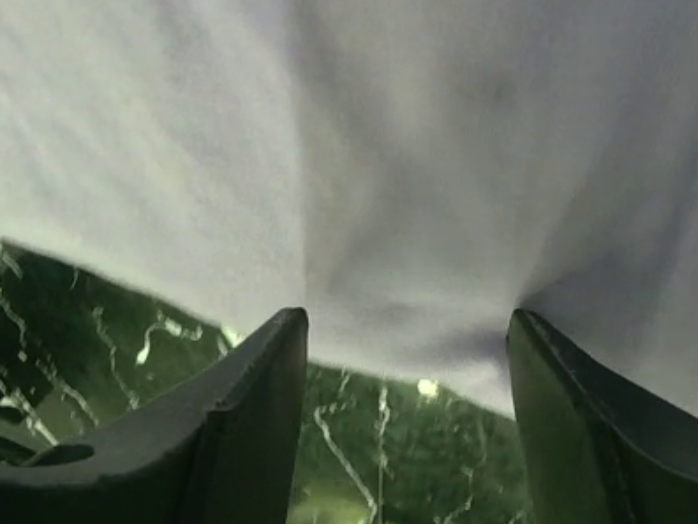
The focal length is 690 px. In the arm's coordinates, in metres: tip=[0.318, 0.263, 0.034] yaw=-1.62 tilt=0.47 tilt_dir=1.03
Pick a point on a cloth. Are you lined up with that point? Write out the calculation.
Cloth: pixel (413, 73)
Spot straight below the gripper: (416, 308)
Error right in the picture ≈ 0.001 m
Error up in the picture ≈ 0.057 m
Picture right, in the arm's axes = (cos(yaw), sin(yaw)) = (cos(-1.62), sin(-1.62)) = (-0.049, -0.999)
Picture up, in the arm's axes = (-sin(yaw), cos(yaw)) = (0.999, -0.049)
Move = error right * picture right + error up * picture up = 0.001 * (-0.049, -0.999) + 0.057 * (0.999, -0.049) = (0.057, -0.004) m
Goal = tip + move = (0.318, 0.263) + (0.057, -0.004) = (0.375, 0.259) m
Length of the move = sqrt(0.057^2 + (-0.004)^2) = 0.057 m
Lined up (within 0.02 m)? 0.057 >= 0.02, so no
